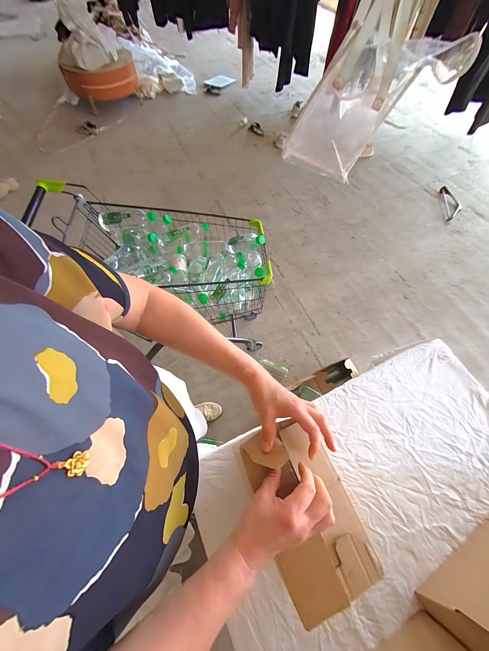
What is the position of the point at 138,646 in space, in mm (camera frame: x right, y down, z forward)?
(-105, 318, 235)

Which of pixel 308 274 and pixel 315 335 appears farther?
pixel 308 274

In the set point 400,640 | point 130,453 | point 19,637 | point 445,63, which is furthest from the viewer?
point 445,63

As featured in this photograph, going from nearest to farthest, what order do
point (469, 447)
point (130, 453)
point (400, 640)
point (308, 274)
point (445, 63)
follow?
1. point (130, 453)
2. point (400, 640)
3. point (445, 63)
4. point (469, 447)
5. point (308, 274)

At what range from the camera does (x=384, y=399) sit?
25.56 inches

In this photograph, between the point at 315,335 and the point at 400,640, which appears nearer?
the point at 400,640

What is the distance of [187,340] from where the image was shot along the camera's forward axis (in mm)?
377

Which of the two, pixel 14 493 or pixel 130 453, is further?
pixel 130 453

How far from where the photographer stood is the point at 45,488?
0.157 metres

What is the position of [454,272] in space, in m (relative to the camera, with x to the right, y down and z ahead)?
(1.608, -0.409, 1.812)

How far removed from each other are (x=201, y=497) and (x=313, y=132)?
982 mm

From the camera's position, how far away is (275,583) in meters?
0.487

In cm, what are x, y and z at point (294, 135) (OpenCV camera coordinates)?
(14.7, -55.7, 69.2)

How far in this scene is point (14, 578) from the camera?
0.133m

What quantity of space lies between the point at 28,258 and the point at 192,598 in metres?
0.389

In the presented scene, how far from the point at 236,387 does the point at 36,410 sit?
3.981 feet

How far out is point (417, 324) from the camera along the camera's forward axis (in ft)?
5.128

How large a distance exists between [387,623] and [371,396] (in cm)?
43.9

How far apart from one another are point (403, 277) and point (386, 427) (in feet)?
4.943

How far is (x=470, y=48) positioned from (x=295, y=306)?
123.8cm

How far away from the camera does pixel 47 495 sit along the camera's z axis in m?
0.157

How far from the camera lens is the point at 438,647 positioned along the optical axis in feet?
1.332

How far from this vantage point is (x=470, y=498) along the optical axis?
55.9 centimetres
